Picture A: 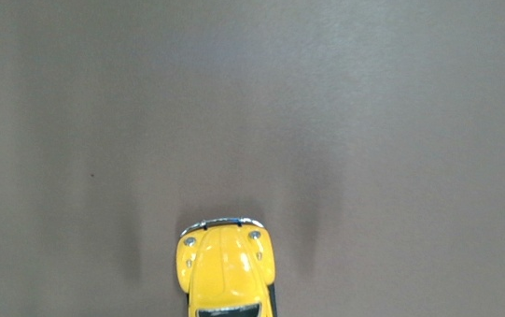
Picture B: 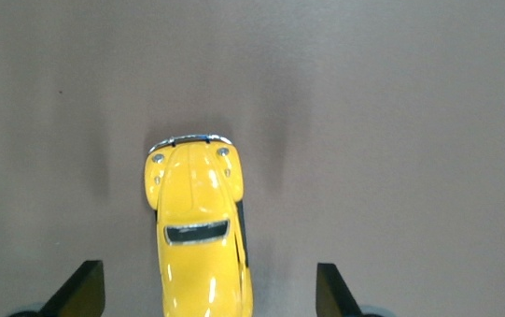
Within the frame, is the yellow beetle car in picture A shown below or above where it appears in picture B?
below
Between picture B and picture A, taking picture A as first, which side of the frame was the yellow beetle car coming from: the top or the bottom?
the bottom
